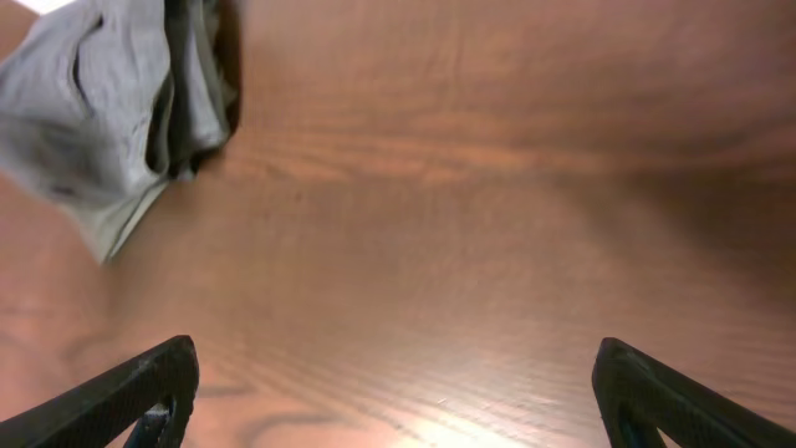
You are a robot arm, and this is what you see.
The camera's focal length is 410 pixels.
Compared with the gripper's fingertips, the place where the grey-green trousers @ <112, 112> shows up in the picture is higher.
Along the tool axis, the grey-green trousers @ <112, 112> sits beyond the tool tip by 33.3 centimeters.
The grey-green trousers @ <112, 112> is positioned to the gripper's left.
